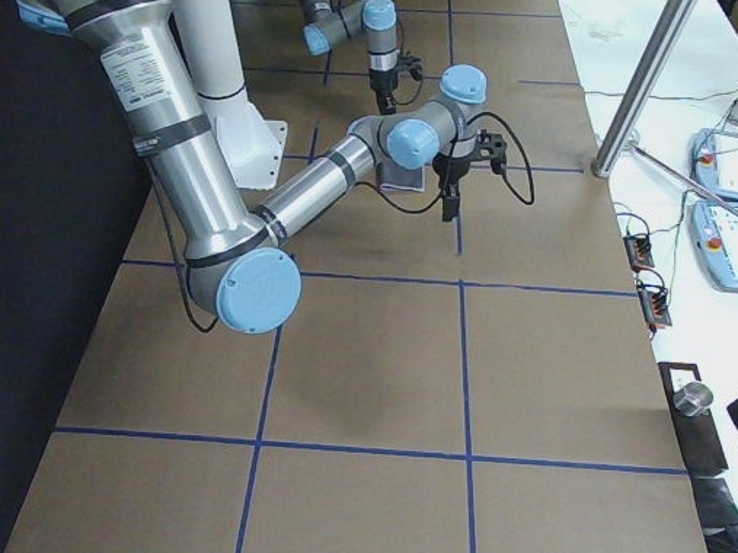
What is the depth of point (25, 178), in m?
1.013
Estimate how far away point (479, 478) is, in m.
0.983
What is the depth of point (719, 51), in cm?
198.0
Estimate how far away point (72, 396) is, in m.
1.073
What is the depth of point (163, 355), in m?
1.131
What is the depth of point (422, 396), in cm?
107.7
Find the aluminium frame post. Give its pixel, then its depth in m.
(661, 47), 1.130 m
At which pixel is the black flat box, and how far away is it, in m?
(697, 438), 1.065 m
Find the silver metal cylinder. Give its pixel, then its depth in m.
(693, 399), 1.085 m
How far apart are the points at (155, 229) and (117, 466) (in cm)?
58.0
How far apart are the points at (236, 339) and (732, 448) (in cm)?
106.1
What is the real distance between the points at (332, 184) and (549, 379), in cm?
59.4
